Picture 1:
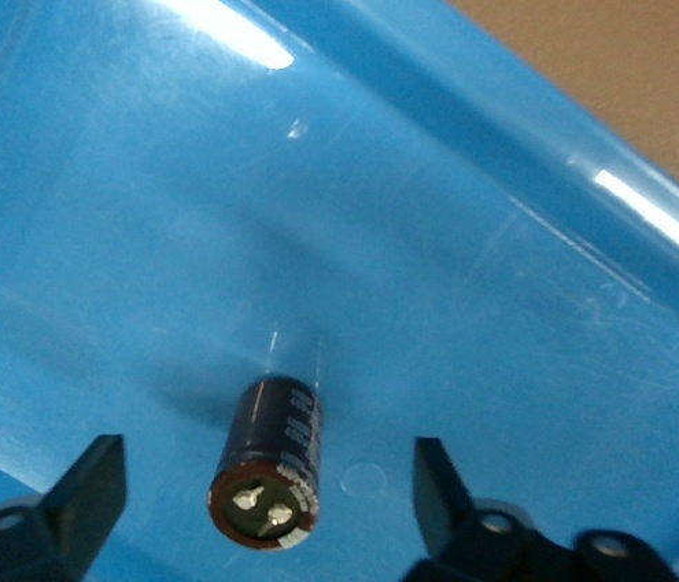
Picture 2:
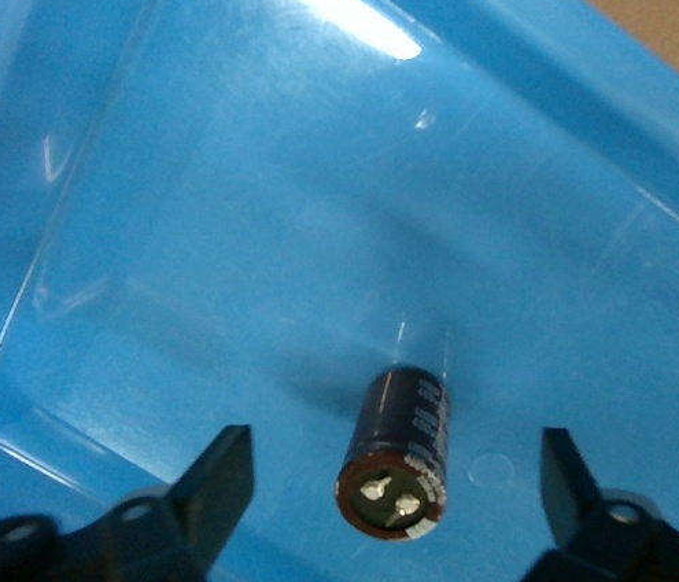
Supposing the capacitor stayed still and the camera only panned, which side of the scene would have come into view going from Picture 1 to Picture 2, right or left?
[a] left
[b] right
[a]
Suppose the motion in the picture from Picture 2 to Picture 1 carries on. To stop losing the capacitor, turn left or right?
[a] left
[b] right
[a]
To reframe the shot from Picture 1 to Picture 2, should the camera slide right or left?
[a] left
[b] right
[a]
